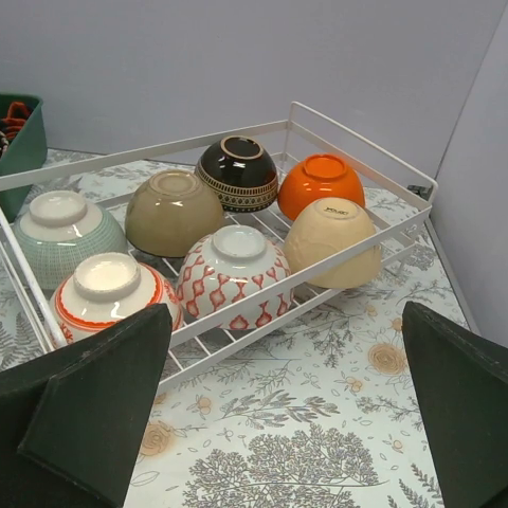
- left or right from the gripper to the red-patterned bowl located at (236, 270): left
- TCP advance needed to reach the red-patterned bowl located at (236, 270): 146 mm
